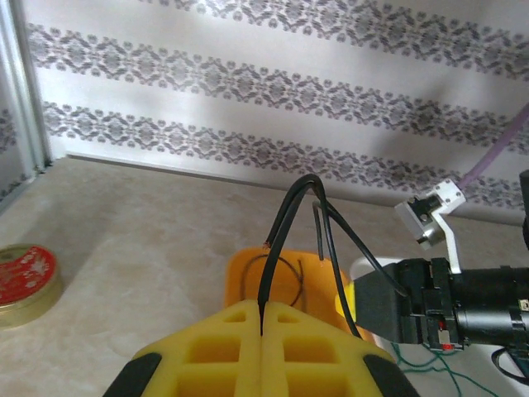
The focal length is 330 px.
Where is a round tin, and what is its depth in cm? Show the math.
Position in the image: (30, 272)
Edges: (31, 245), (31, 319)
Apparent span = 319 - 245 = 74 px
Real span ~ 9.3 cm
Distance from the camera = focal length * real span / apparent span = 330 * 9.3 / 74 = 41.5 cm
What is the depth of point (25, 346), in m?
0.351
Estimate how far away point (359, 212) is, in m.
0.687
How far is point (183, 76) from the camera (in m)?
0.586
